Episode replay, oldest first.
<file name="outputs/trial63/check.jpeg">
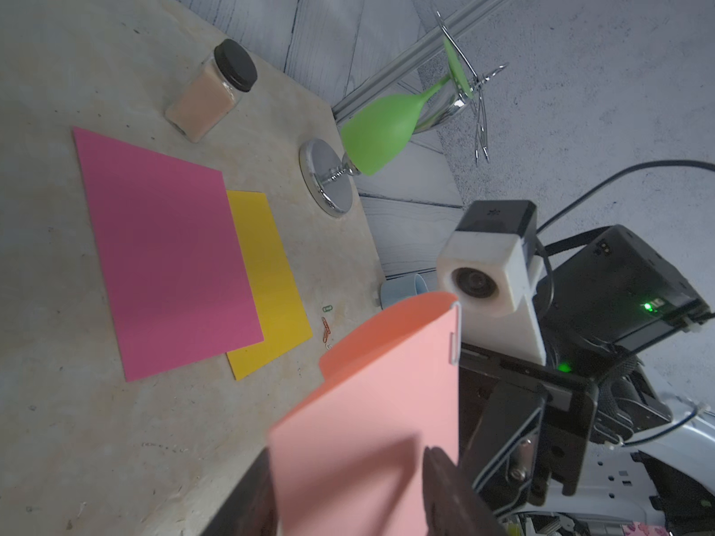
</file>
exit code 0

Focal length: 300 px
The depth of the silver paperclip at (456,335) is 9.8 cm.
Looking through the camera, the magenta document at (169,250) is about 28.7 cm away.
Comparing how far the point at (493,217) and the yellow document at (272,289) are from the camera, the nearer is the point at (493,217).
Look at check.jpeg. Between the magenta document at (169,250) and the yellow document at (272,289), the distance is 13.5 cm.
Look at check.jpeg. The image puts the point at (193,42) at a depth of 40.3 cm.
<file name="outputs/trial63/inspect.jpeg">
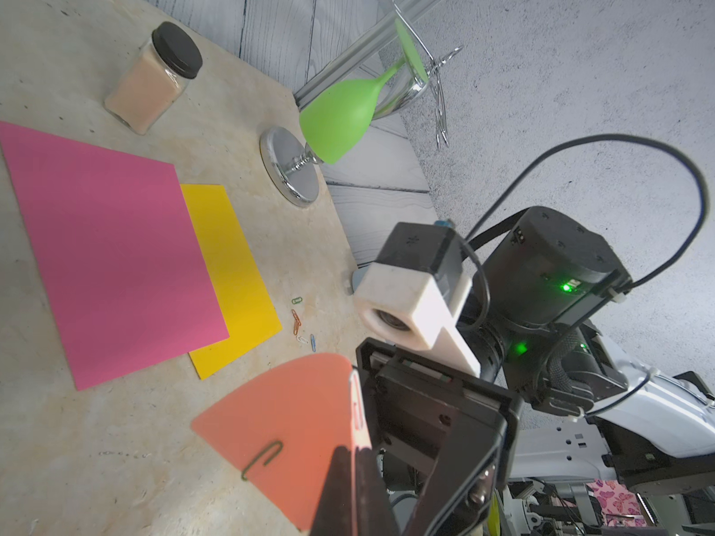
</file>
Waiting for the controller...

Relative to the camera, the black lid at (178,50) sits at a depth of 28.4 cm.
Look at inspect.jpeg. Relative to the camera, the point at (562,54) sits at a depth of 61.2 cm.
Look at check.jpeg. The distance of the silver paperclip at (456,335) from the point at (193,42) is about 49.5 cm.
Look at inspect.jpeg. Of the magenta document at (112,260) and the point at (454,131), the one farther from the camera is the point at (454,131).
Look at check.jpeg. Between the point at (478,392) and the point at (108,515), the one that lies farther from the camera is the point at (108,515).
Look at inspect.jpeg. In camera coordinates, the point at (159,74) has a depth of 28.5 cm.
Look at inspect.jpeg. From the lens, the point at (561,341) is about 20.8 cm away.
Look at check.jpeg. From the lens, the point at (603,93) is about 60.4 cm away.
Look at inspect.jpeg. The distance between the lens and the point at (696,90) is 55.7 cm.
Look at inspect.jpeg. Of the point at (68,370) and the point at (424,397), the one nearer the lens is the point at (424,397).
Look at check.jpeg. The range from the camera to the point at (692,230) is 56.5 cm.
